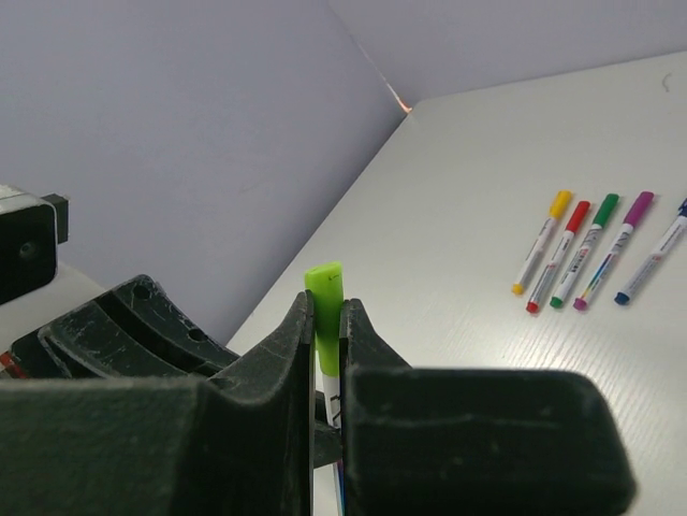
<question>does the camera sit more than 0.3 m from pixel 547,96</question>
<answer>yes</answer>
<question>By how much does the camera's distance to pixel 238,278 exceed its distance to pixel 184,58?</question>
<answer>0.117 m</answer>
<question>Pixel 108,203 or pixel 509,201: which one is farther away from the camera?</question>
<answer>pixel 108,203</answer>
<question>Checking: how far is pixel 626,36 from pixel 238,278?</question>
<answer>0.712 m</answer>
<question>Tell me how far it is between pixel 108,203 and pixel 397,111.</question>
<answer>0.618 m</answer>
